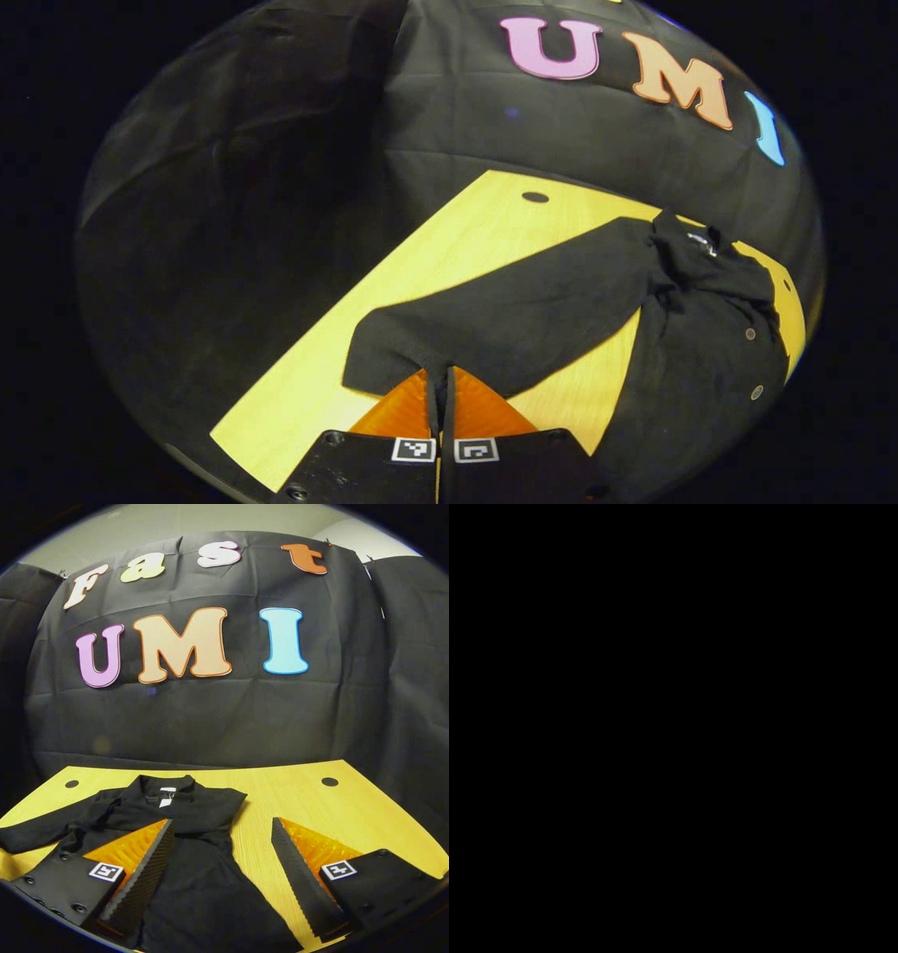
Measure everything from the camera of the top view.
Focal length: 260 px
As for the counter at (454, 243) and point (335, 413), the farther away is the counter at (454, 243).
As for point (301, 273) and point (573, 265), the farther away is point (301, 273).
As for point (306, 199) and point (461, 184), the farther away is point (461, 184).
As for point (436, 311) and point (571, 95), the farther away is point (571, 95).
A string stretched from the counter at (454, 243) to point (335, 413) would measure 24 cm.
